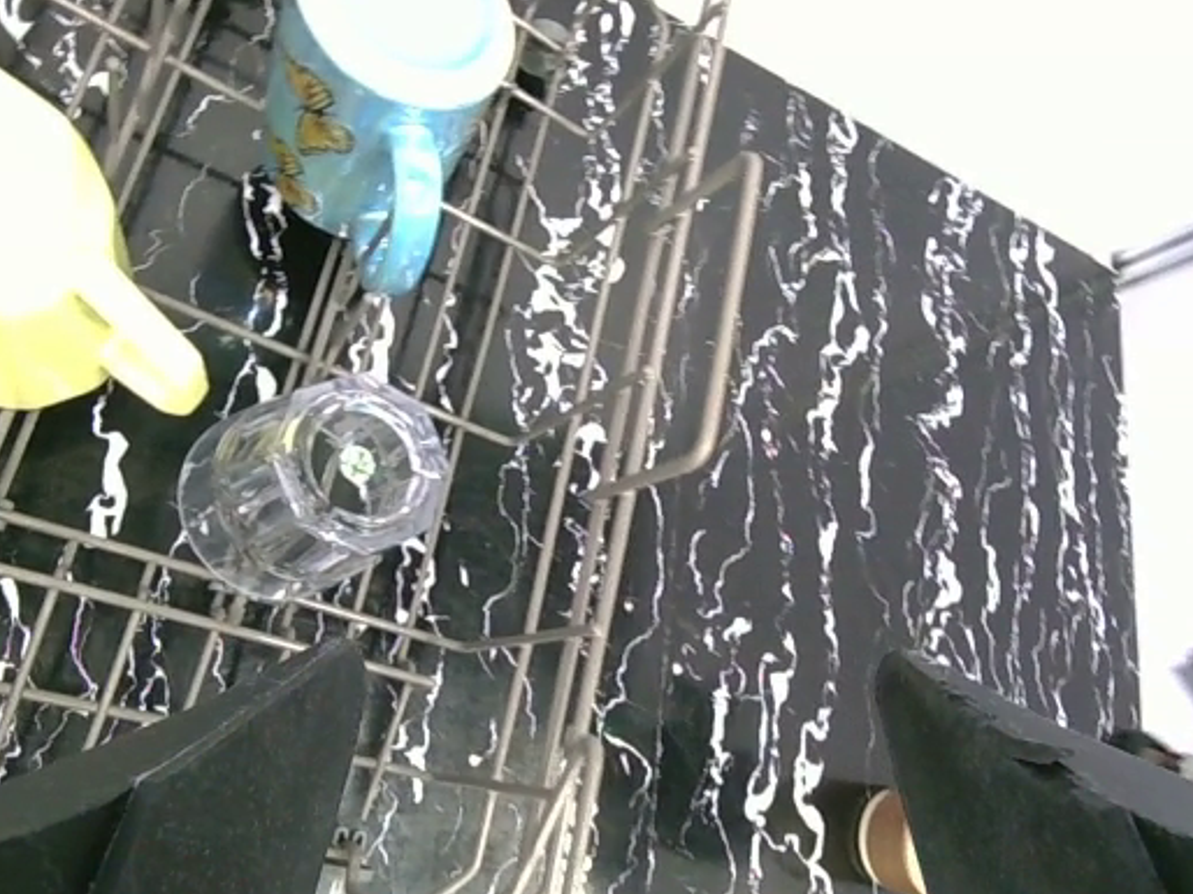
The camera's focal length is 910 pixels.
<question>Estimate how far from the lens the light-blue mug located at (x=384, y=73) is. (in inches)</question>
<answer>Approximately 12.8 in.</answer>
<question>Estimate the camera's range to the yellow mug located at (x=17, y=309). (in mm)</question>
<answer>Approximately 275 mm.</answer>
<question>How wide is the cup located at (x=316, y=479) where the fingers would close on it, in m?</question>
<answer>Approximately 0.069 m.</answer>
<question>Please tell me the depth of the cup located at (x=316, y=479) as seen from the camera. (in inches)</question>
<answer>Approximately 12.4 in.</answer>
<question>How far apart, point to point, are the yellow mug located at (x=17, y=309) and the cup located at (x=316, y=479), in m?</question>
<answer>Approximately 0.101 m.</answer>
